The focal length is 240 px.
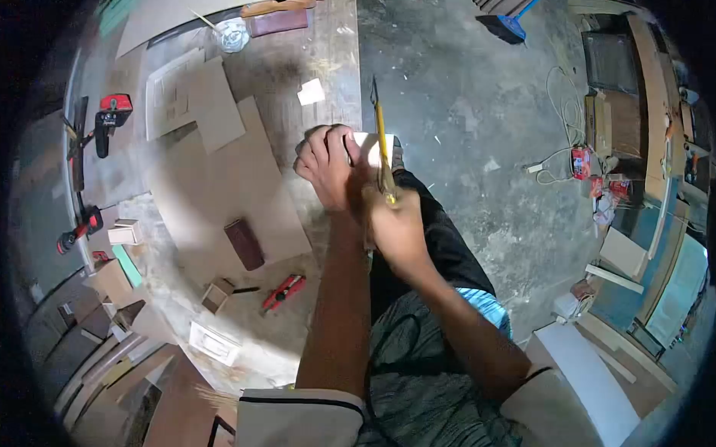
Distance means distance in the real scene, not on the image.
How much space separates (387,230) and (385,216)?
0.017m

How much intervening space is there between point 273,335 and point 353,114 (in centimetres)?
54.0

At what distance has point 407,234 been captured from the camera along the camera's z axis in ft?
0.838

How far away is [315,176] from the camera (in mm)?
369

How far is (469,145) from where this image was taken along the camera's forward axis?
1159mm

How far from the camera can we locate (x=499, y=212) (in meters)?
1.311

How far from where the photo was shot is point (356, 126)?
373 mm

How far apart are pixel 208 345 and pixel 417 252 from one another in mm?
699

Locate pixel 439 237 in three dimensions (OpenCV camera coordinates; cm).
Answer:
(22.8, 3.7, 63.1)

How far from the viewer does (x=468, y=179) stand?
123.4cm

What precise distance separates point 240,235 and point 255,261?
59 millimetres

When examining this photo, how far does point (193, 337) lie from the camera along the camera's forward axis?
537 millimetres

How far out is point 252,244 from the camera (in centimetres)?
41.7

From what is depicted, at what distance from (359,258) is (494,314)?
0.360 meters

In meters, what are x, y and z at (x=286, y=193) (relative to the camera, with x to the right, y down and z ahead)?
(-0.130, -0.054, 0.411)

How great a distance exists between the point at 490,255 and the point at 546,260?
2.249 ft

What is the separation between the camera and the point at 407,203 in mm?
282

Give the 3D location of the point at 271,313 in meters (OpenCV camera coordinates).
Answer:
(-0.205, 0.211, 0.498)
